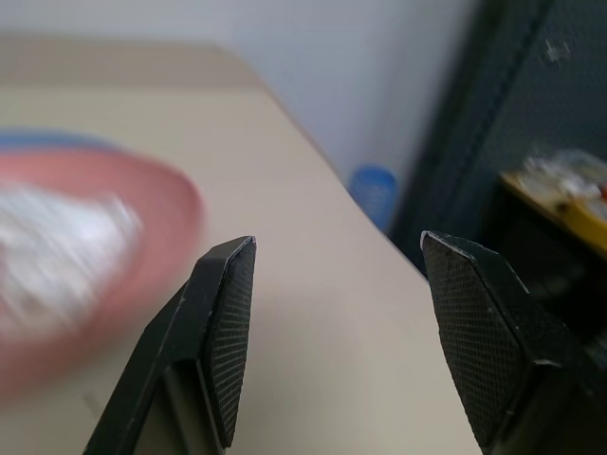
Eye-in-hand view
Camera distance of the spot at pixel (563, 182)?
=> 85.0 cm
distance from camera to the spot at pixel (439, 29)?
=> 81.8 cm
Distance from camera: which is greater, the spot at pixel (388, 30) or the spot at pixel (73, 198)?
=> the spot at pixel (388, 30)
